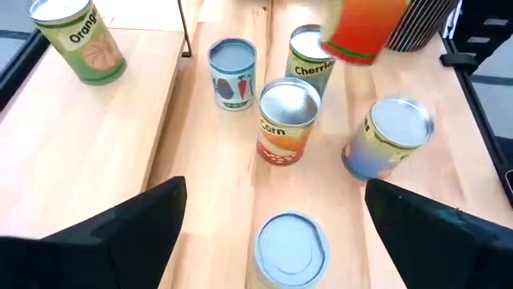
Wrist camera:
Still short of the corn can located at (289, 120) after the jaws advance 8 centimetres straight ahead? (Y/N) Y
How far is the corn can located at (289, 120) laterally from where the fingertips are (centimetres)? 2.3 centimetres right
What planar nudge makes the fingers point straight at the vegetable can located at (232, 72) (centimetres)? 4.4 centimetres left; 3.1 centimetres up
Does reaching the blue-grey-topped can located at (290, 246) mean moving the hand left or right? right
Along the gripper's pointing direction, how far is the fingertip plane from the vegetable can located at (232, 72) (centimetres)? 24.8 centimetres
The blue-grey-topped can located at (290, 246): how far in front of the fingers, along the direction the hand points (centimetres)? 9.4 centimetres
